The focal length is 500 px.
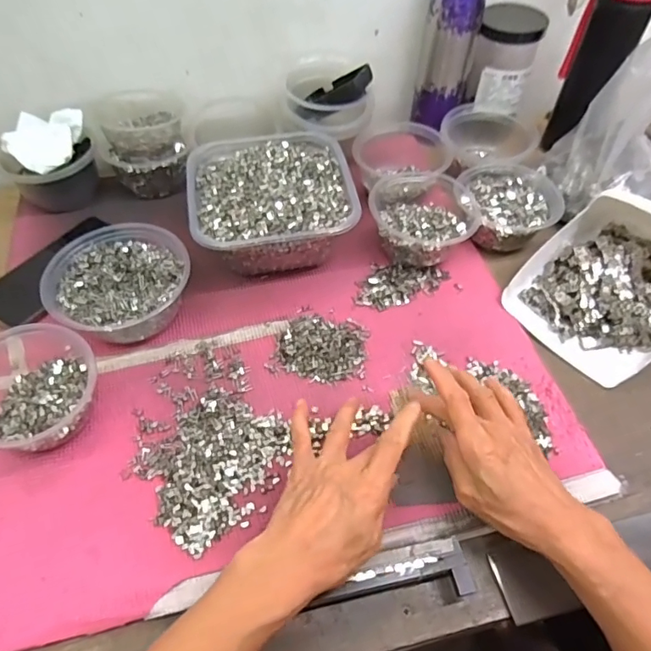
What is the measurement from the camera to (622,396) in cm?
47.6

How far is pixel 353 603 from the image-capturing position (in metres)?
0.378

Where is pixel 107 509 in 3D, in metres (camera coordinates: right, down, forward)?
(-0.178, 0.149, 0.405)

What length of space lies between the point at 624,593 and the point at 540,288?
30.1cm

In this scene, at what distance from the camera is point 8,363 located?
488mm

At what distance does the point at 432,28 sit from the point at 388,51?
0.070 m

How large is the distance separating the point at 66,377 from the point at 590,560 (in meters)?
0.431

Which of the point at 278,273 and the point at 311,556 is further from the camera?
the point at 278,273

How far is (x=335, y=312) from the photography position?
52.2cm

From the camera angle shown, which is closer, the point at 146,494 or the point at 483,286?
the point at 146,494

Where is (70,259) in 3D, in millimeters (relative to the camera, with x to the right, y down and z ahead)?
(-255, -66, 498)

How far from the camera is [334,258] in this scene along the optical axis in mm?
565

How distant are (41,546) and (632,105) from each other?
2.264 feet

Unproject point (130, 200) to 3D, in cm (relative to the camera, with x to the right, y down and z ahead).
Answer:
(-24.4, -15.7, 62.5)

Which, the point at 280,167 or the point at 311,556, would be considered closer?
the point at 311,556

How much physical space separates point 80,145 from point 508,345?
54.1 centimetres

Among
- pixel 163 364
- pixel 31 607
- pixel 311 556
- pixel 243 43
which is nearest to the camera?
pixel 311 556

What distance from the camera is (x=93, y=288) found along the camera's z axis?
1.620 ft

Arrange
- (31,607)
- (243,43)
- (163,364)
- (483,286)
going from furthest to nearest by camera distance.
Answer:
(243,43)
(483,286)
(163,364)
(31,607)

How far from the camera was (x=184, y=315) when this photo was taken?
51.7 cm

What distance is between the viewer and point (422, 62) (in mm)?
646

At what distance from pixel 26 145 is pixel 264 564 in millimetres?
529

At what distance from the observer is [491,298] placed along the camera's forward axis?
0.532 metres
